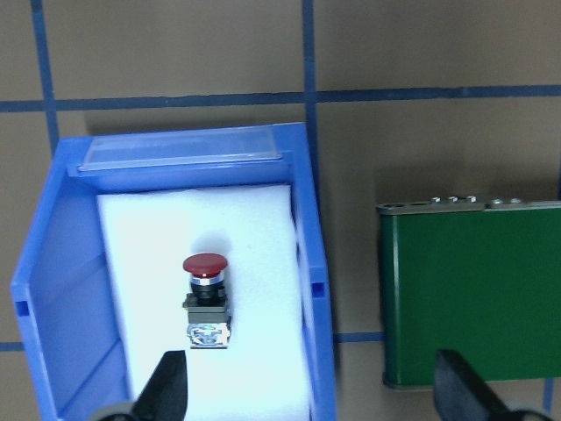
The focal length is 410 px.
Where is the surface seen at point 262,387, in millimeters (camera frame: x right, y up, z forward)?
(-19, -167, 388)

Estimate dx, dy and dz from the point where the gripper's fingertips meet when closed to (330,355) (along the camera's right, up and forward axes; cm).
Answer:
(2.2, -4.5, 12.9)

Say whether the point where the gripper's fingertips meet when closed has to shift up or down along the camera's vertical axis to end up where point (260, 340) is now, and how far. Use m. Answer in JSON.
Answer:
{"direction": "down", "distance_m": 0.061}

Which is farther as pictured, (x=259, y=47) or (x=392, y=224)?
(x=259, y=47)

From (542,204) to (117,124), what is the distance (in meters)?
0.377

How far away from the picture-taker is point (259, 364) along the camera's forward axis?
381 millimetres

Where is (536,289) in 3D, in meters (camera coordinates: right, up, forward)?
(0.214, -0.065, 0.341)

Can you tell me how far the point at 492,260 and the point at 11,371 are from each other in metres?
0.478

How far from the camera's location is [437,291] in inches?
13.35

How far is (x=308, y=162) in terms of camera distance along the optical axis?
31.6 cm

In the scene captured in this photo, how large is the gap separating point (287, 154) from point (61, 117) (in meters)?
0.220

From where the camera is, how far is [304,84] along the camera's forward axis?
373 mm

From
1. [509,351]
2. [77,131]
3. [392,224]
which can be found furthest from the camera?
[77,131]

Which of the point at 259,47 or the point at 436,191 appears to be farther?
the point at 436,191

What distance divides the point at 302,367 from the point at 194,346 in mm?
106

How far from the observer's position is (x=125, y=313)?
14.76 inches

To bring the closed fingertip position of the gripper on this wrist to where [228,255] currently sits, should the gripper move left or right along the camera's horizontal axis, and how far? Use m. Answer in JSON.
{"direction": "left", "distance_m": 0.061}

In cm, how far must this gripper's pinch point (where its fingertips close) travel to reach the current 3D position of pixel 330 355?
13.8

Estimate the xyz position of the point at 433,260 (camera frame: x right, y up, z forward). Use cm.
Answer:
(12.4, -3.9, 33.4)

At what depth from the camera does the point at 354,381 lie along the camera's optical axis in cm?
42.3

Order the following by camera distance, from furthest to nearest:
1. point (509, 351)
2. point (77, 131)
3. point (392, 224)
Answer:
point (77, 131) > point (509, 351) > point (392, 224)

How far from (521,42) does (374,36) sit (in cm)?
13.5

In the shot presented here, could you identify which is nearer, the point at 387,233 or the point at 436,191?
the point at 387,233

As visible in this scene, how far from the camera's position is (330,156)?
0.383 metres

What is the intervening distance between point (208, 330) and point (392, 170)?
22.3 cm

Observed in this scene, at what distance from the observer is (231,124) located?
14.88 inches

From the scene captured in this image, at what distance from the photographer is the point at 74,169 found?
12.56 inches
